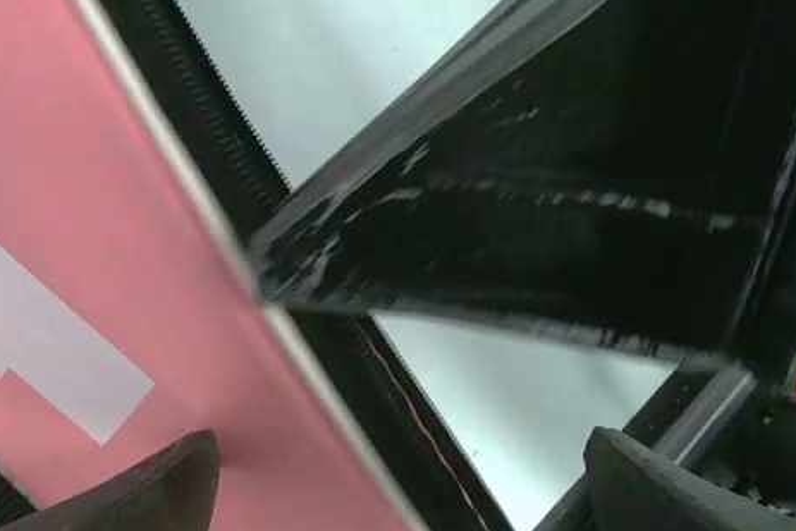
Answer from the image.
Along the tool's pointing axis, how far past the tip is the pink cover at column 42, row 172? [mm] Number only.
32
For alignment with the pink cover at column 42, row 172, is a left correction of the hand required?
Yes.
